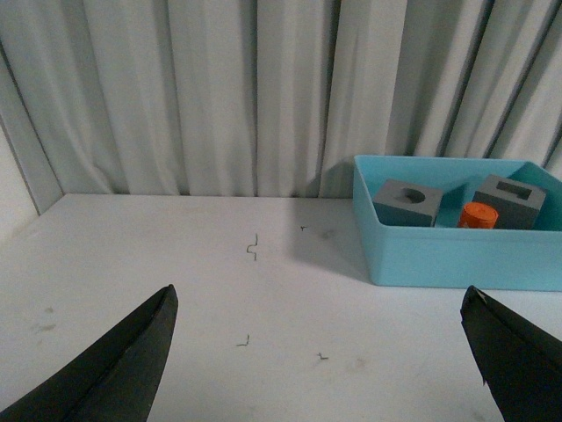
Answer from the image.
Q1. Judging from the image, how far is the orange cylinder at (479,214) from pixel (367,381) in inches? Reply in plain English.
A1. Around 11.5 inches.

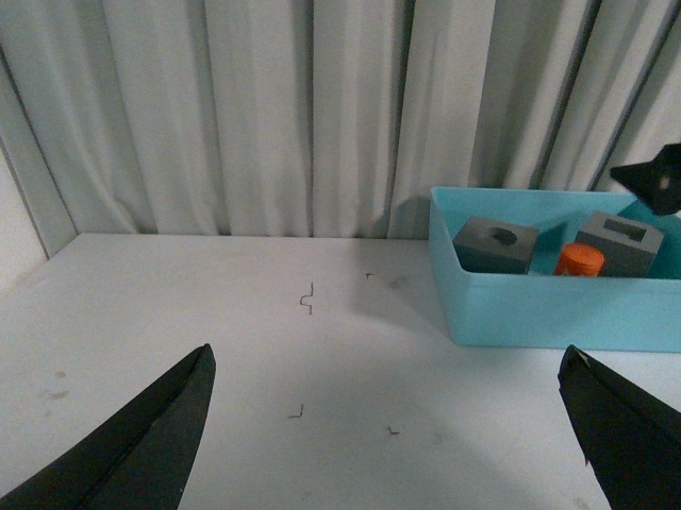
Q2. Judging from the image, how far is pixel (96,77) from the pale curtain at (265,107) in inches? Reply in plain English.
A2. Around 8.9 inches.

